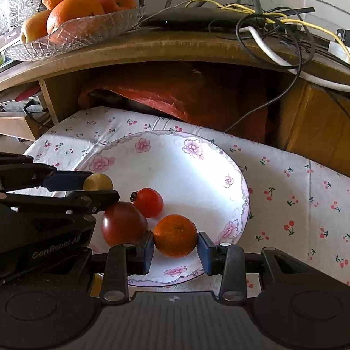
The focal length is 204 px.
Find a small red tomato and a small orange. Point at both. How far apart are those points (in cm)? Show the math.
Small red tomato: at (148, 202), depth ≈ 18.9 cm
Small orange: at (176, 231), depth ≈ 13.8 cm
Difference across the image ≈ 3.0 cm
Depth difference = 18.9 - 13.8 = 5.1 cm
Total distance = sqrt(difference across the image^2 + depth difference^2) = sqrt(3.0^2 + 5.1^2) = 5.9 cm
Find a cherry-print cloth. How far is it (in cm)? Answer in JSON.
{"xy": [311, 199], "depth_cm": 20.5}
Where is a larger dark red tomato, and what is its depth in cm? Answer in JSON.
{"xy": [123, 224], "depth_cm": 15.2}
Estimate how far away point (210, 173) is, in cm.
22.6
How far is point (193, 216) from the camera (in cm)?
20.3
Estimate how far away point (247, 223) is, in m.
0.200
